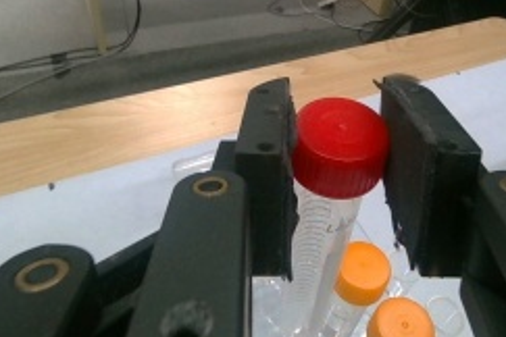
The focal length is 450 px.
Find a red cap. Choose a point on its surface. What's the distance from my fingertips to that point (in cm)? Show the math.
Where the fingertips would meet: pixel (327, 140), depth ≈ 11.4 cm
Red cap: pixel (340, 154), depth ≈ 9.3 cm
Forward = object depth - fingertip depth = 9.3 - 11.4 = -2.1 cm
Right of the fingertips ≈ 0.1 cm
Down from the fingertips ≈ 0.2 cm
Total distance = √(forward² + right² + down²) = √((-2.1)² + 0.1² + 0.2²) = 2.1 cm
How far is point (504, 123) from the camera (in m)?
0.429
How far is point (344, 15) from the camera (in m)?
1.981
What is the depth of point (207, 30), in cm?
178.1
